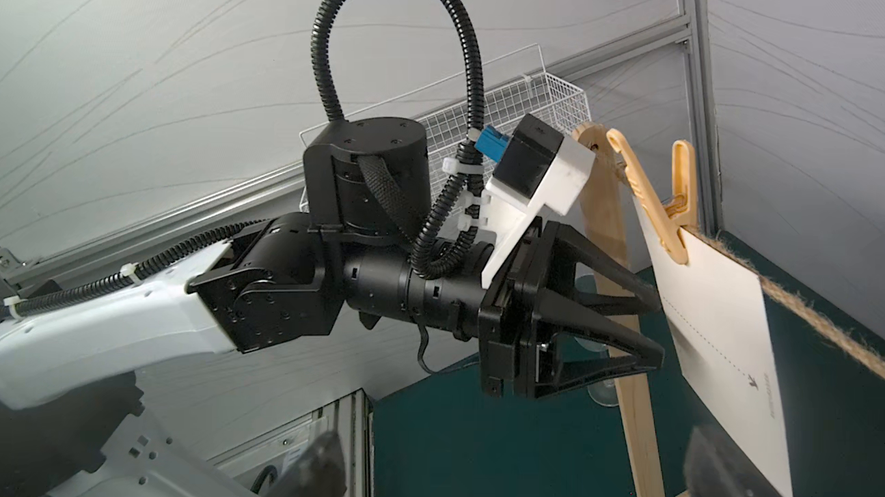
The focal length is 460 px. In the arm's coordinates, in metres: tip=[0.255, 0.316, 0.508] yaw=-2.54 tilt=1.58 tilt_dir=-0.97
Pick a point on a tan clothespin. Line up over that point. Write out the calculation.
Tan clothespin: at (675, 214)
Going straight down, the gripper lands: below the picture
Error right in the picture ≈ 0.078 m
Error up in the picture ≈ 0.158 m
Picture right, in the arm's axes = (cos(yaw), sin(yaw)) = (cos(-2.54), sin(-2.54)) = (-0.824, -0.566)
Picture up, in the arm's axes = (-sin(yaw), cos(yaw)) = (0.566, -0.824)
Move = error right × picture right + error up × picture up = 0.078 × (-0.824, -0.566) + 0.158 × (0.566, -0.824) = (0.025, -0.174) m
New position = tip + move = (0.255, 0.316) + (0.025, -0.174) = (0.280, 0.142) m
Distance to move = √(0.025² + (-0.174)²) = 0.176 m
Lined up already (within 0.02 m)? 0.176 ≥ 0.02, so no
